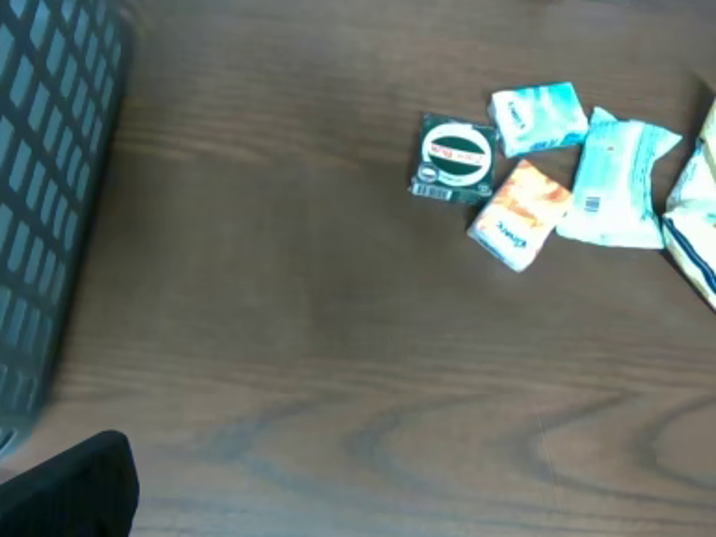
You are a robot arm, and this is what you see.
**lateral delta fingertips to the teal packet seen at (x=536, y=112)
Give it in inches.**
3.6 inches right

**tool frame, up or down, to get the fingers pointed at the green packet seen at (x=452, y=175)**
down

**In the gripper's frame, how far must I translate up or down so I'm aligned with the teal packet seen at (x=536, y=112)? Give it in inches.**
1.6 inches down

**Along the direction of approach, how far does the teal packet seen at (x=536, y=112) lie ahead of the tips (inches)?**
16.8 inches

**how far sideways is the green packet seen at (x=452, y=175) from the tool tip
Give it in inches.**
0.9 inches right

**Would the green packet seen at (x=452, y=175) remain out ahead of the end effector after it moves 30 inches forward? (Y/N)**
N

